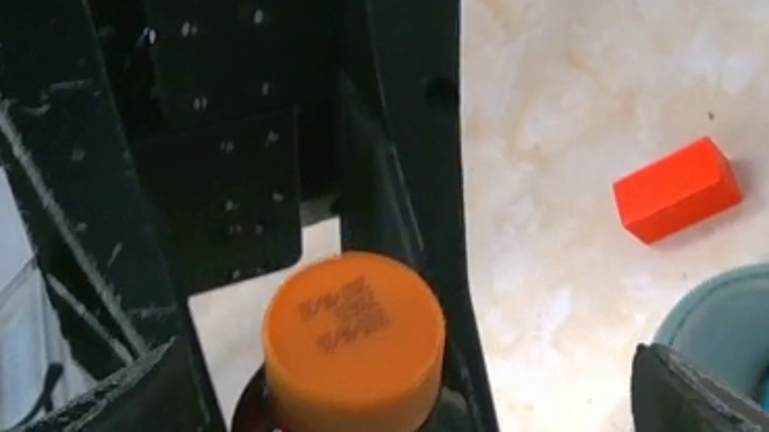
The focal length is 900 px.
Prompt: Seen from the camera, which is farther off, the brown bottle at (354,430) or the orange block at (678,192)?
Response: the orange block

